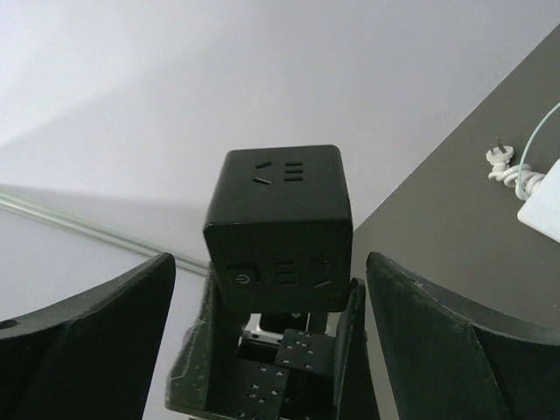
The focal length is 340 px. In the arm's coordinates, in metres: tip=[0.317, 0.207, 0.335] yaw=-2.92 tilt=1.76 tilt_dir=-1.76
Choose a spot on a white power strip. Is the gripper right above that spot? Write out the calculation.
White power strip: at (539, 213)
Spot straight below the gripper: (348, 290)
Offset right in the image ≈ 0.061 m
Offset up in the image ≈ 0.197 m
Image right, in the arm's axes = (cos(yaw), sin(yaw)) = (cos(-2.92), sin(-2.92)) = (-0.976, -0.220)
Image up, in the arm's axes = (-sin(yaw), cos(yaw)) = (0.220, -0.976)
Move = offset right × image right + offset up × image up = 0.061 × (-0.976, -0.220) + 0.197 × (0.220, -0.976) = (-0.016, -0.206) m
Target = tip + move = (0.317, 0.207) + (-0.016, -0.206) = (0.301, 0.001) m
Distance to move = √((-0.016)² + (-0.206)²) = 0.207 m
Lined up (within 0.02 m)? 0.207 ≥ 0.02, so no
